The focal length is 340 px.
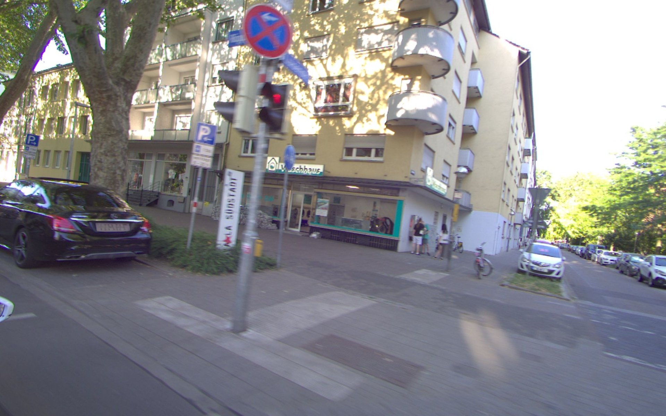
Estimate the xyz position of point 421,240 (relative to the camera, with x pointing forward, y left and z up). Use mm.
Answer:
(16066, -4064, -1039)

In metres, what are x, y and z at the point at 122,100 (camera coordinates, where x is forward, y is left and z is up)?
(9.21, 5.70, 3.04)

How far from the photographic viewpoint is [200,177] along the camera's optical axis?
80.0ft

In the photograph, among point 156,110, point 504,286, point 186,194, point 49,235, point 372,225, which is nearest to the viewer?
point 49,235

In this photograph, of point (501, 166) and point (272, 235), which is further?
point (501, 166)

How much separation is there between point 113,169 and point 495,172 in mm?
23725

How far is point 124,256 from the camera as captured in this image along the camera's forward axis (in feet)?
19.6

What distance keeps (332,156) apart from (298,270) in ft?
34.9

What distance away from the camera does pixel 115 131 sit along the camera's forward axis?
29.3 feet

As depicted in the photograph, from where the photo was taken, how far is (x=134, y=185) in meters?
32.1

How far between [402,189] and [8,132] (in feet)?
177

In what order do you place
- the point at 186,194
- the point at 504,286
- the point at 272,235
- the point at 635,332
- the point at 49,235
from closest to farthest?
1. the point at 49,235
2. the point at 635,332
3. the point at 504,286
4. the point at 272,235
5. the point at 186,194

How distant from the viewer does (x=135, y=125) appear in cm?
2897

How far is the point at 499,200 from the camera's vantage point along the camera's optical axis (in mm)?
24682

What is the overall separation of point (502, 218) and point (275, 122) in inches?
1083

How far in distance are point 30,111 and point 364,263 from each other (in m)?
49.0

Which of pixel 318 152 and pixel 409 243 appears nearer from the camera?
pixel 409 243

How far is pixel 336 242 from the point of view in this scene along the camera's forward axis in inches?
693

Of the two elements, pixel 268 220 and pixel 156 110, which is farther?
pixel 156 110

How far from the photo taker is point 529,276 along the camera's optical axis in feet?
42.7

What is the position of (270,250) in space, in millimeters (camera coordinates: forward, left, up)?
(11881, 2227, -1095)

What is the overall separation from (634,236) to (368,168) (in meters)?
45.2

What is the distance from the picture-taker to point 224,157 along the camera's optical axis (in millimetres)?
22234
